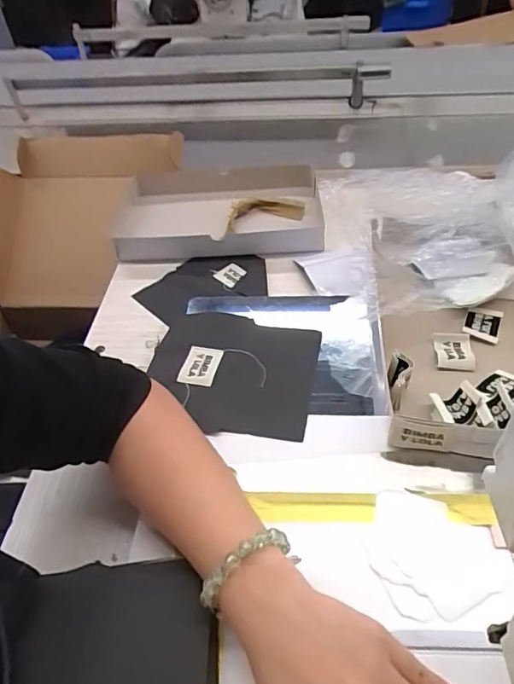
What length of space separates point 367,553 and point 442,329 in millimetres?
255

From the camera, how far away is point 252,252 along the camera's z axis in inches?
25.42

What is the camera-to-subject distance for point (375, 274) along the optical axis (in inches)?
19.23

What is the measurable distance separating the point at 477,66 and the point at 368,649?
3.872 feet

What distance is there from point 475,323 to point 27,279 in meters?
0.830

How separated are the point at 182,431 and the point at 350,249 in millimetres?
264

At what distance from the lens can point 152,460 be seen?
351 mm

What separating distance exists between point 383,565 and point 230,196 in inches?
22.99

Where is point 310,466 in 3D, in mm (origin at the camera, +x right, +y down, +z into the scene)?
(44, 103, 402)

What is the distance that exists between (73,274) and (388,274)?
67.8cm

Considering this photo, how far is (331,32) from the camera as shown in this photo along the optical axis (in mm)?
1403

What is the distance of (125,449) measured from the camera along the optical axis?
359 millimetres

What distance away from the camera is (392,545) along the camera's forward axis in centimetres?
34.9

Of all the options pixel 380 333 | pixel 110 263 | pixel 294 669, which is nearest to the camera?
pixel 294 669

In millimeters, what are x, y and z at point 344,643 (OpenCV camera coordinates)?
(47, 164, 262)

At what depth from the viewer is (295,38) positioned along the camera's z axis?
4.738ft

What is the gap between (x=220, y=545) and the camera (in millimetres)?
325

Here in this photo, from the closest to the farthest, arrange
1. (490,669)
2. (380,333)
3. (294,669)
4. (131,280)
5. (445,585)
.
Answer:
(294,669)
(490,669)
(445,585)
(380,333)
(131,280)

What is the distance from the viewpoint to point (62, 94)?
1131 mm

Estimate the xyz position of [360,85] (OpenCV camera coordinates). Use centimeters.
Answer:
(22.4, -55.5, 104.4)

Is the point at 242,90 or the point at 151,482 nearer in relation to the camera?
the point at 151,482

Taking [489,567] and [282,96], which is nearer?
[489,567]
